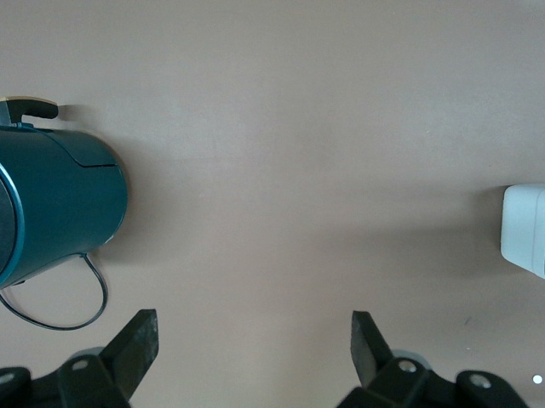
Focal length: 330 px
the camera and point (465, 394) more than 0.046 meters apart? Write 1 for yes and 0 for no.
1
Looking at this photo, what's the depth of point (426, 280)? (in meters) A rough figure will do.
0.63
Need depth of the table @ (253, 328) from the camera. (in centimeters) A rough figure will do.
66
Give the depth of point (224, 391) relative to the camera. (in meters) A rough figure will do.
0.68
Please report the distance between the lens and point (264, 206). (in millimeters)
621
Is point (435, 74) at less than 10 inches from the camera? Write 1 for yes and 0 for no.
0
